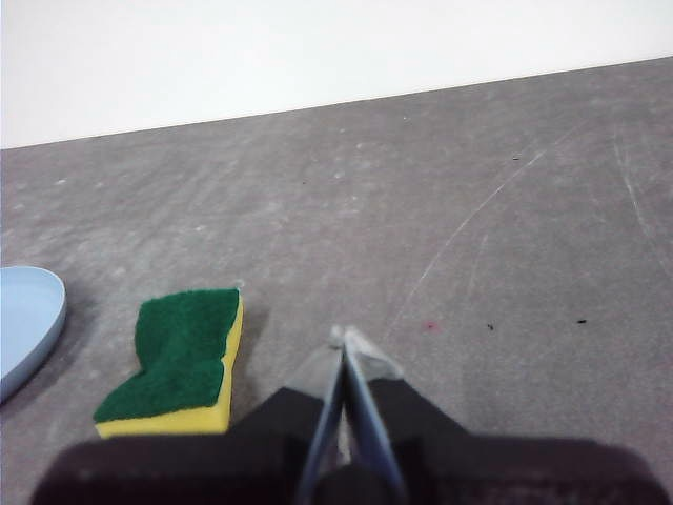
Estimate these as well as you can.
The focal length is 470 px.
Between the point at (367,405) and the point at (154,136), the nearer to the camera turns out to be the point at (367,405).
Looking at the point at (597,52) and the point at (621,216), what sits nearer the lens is the point at (621,216).
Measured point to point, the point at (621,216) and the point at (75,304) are 447 mm apart.
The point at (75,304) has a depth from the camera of 399 mm.
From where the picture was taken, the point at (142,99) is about 794 mm away.
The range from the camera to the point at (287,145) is 637 mm.
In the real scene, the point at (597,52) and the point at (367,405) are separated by 751 mm, point to point.
